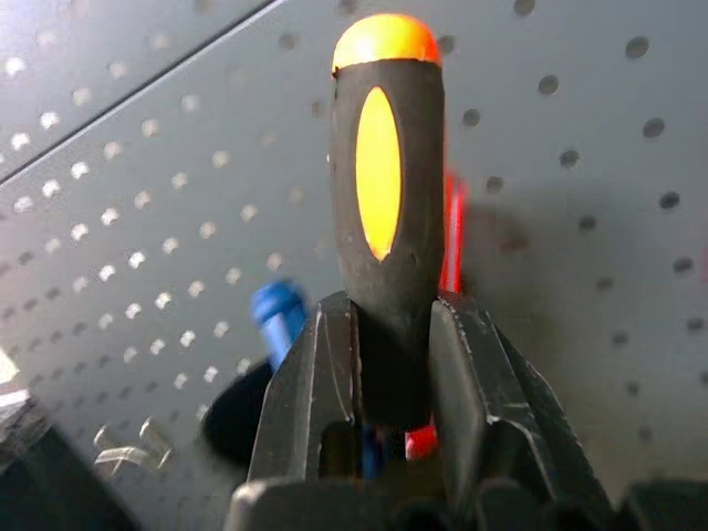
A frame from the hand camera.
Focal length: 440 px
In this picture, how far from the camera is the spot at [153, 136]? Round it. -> 17 centimetres
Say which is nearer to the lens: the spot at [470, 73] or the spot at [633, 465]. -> the spot at [470, 73]
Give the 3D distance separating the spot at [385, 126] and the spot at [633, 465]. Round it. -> 18 centimetres
